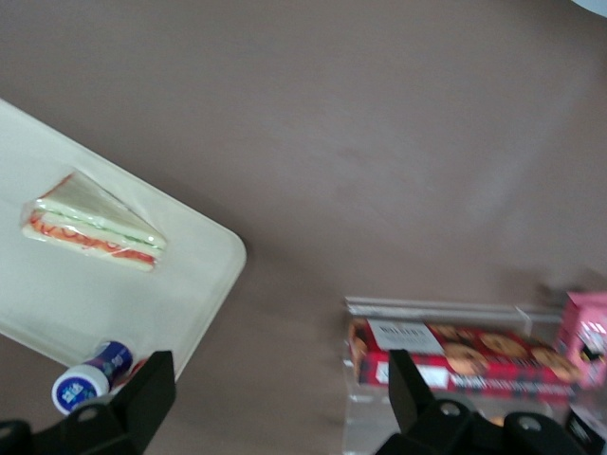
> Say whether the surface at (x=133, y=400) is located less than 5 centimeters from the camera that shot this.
No
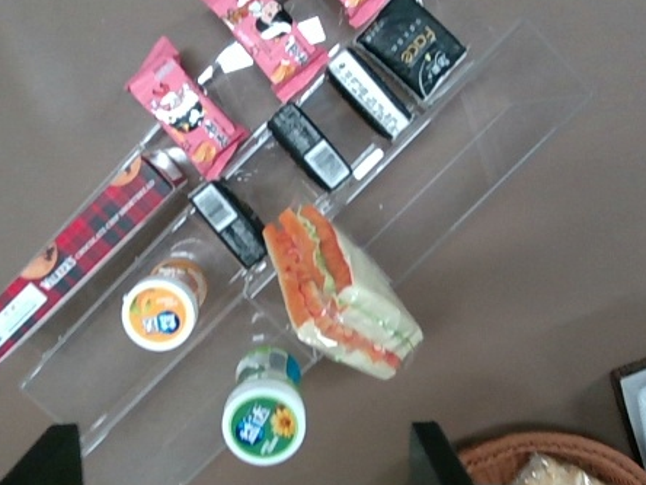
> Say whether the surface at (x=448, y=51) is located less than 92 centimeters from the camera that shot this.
Yes
